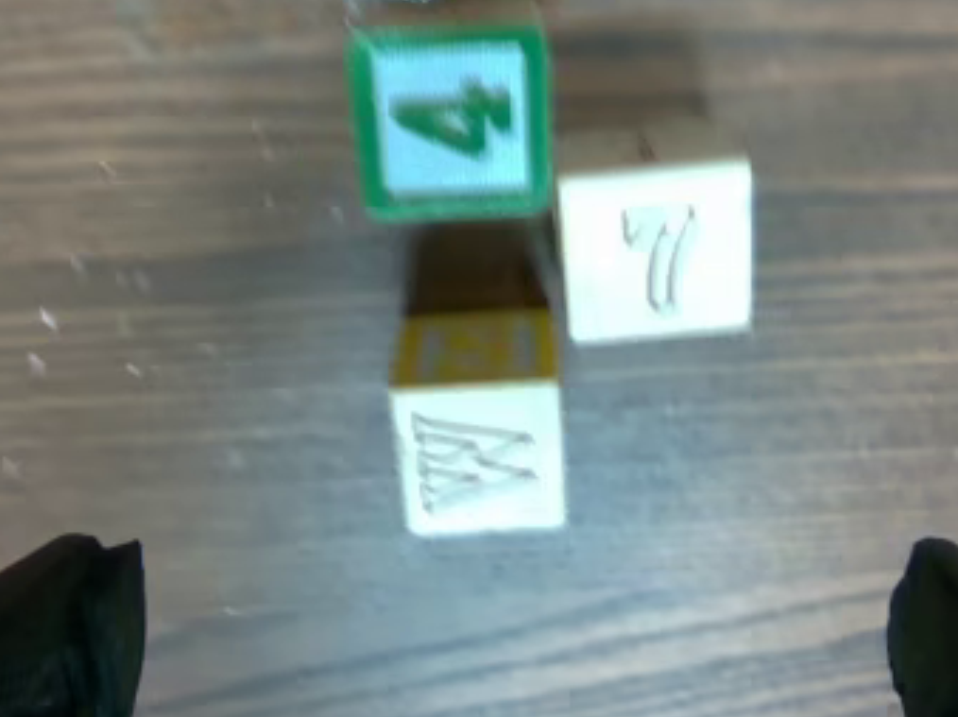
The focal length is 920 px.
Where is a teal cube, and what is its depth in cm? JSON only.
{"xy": [443, 80], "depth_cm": 13.8}
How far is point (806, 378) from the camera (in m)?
0.19
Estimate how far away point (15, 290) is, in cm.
18.4
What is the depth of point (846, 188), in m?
0.17
